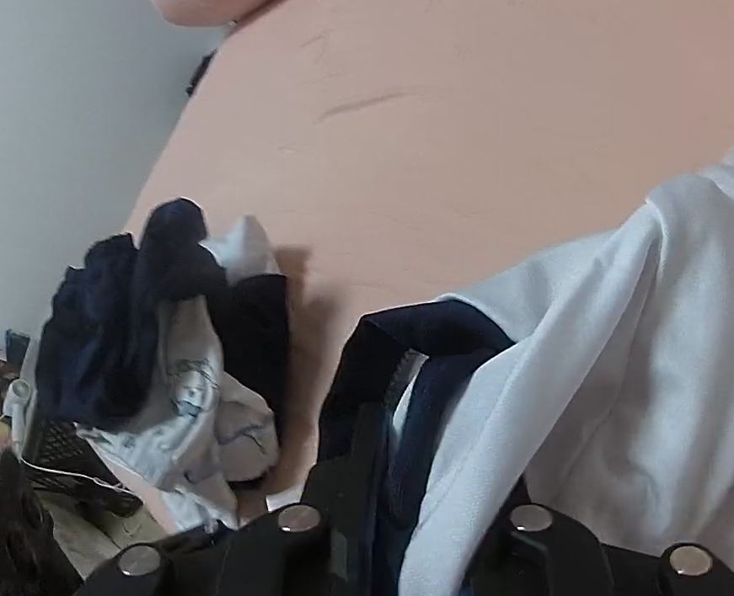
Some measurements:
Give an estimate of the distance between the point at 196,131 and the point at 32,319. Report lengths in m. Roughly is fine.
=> 1.39
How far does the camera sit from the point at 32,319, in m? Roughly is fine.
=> 1.78
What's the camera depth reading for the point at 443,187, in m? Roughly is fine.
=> 0.35
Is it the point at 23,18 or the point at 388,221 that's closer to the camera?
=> point at 388,221
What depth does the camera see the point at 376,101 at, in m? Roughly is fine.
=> 0.47
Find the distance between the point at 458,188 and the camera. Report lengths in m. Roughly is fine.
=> 0.34
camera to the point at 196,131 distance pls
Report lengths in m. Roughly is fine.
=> 0.92
